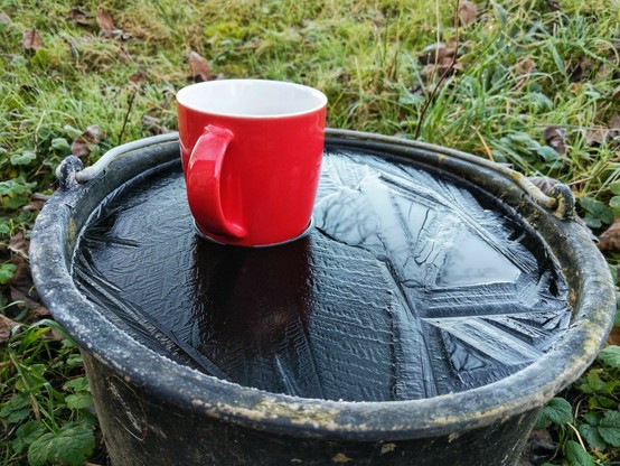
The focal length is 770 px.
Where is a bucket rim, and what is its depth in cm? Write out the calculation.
Pixel: (299, 408)
Opposite edges: (44, 300), (594, 354)
Span in the image = sqrt((594 - 44)^2 + (354 - 300)^2) = 553 px
Real span: about 26.8 cm
Depth = focal length * real span / span in the image = 770 * 26.8 / 553 = 37.3 cm
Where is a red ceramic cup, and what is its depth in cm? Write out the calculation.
Pixel: (251, 158)
Opposite edges: (246, 80), (256, 245)
Span in the image = sqrt((256 - 246)^2 + (245 - 80)^2) = 165 px
Real span: about 10.0 cm
Depth = focal length * real span / span in the image = 770 * 10.0 / 165 = 46.7 cm
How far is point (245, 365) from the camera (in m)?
0.398
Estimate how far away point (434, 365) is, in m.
0.404
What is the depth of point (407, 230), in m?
0.518
